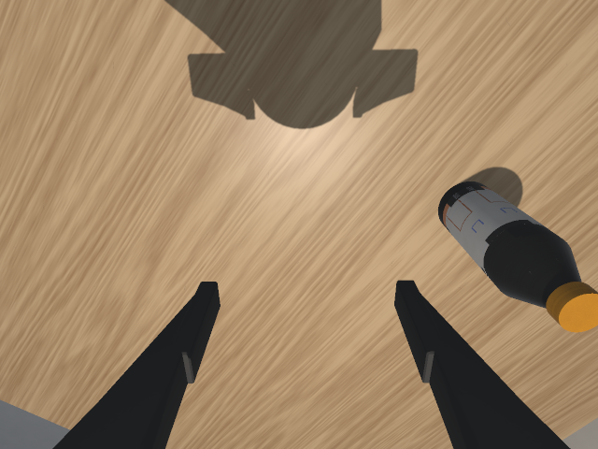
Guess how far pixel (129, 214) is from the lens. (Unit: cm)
roughly 39.7 cm

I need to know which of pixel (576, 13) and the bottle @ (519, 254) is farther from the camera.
pixel (576, 13)

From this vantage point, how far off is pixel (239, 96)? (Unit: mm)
roughly 347 mm

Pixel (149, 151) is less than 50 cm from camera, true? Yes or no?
yes

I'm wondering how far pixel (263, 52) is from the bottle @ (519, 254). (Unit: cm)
roughly 26.9 cm

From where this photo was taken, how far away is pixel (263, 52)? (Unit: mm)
roughly 331 mm

